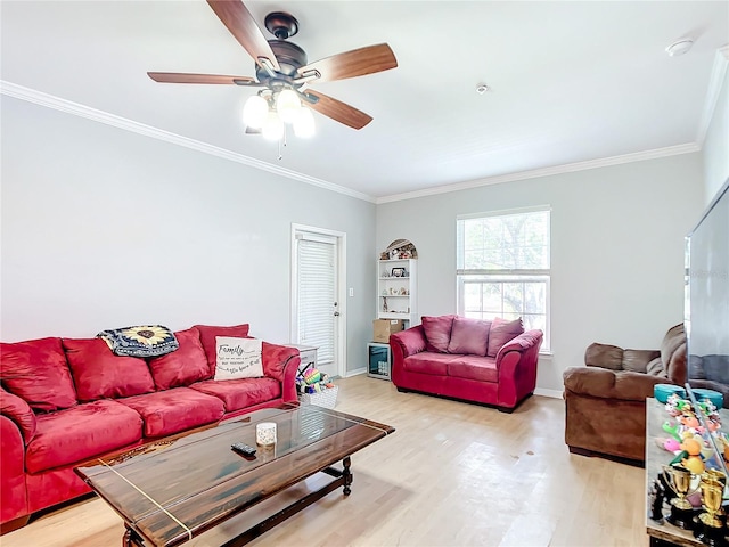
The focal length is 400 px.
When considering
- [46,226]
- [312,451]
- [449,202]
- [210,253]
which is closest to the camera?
[312,451]

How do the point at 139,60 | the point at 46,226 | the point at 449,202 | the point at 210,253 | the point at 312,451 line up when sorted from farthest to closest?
the point at 449,202
the point at 210,253
the point at 46,226
the point at 139,60
the point at 312,451

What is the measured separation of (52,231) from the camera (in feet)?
9.79

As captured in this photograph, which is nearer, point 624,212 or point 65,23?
point 65,23

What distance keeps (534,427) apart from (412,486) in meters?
1.65

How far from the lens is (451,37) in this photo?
7.19 ft

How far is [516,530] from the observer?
209 centimetres

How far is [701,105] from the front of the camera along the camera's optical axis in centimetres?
301

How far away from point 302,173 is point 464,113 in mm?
2349

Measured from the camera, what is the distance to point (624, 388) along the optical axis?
2.81m

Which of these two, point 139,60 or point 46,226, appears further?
point 46,226

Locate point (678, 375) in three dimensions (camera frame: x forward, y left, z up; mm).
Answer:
(2598, -2055, -668)

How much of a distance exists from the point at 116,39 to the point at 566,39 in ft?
8.28

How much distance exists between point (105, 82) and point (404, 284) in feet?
14.1

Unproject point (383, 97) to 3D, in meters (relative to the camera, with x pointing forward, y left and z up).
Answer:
(2.90, -0.14, 1.29)

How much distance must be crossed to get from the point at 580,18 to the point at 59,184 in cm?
363

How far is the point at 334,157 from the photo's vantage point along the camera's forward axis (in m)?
4.29

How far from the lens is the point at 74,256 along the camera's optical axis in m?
3.09

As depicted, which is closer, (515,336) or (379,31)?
(379,31)

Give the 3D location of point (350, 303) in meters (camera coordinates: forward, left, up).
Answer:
(5.72, 0.21, -0.44)

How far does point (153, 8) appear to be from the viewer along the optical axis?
1986 millimetres

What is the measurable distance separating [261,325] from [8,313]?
218cm

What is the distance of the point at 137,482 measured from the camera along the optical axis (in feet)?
5.57
